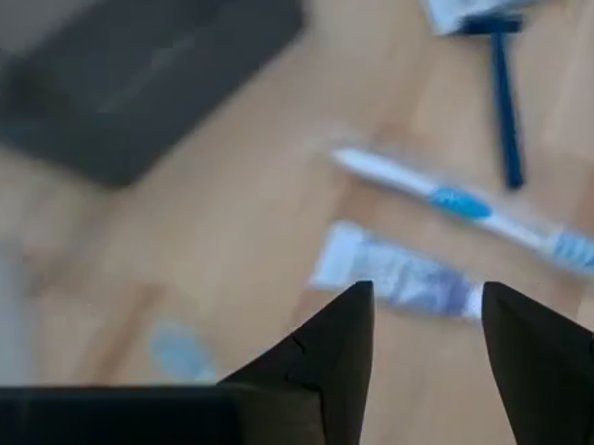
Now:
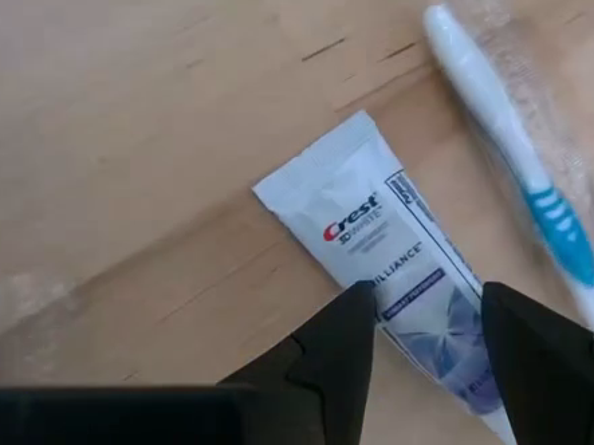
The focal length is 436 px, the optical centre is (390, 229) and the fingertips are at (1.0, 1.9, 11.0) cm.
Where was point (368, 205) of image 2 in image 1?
[359, 258]
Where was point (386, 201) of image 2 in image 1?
[368, 251]
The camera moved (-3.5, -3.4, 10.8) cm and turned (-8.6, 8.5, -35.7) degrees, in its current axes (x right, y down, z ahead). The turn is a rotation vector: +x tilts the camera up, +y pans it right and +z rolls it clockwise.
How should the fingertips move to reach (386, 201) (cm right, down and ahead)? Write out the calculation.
Same point in image 1: (368, 251)
Lens distortion: small
Corrected for the turn = (368, 251) rotated by (8.6, -8.5, 35.7) degrees = (317, 152)
Disparity in x = 317 - 386 = -69 px
Pixels from centre = 317 - 390 = -73 px
Depth = (focal length × move right - pixels from centre × move ahead) / disparity = (436 × (-3.5) - (-73) × 10.8) / (-69) = (-1526 - (-788.4)) / (-69) = -737.6 / (-69) = 10.7 cm
Right of the camera = (x - centre x) × depth / focal length = (386 - 390) × 10.7 / 436 = -0.1 cm
Down from the camera = (y - centre y) × depth / focal length = (201 - 229) × 10.7 / 436 = -0.7 cm
From the fingertips = (right, down, depth) - fingertips = (-0.1, -0.7, 10.7) - (1.0, 1.9, 11.0) = (-1.1, -2.6, -0.3) cm
Between the fingers? no
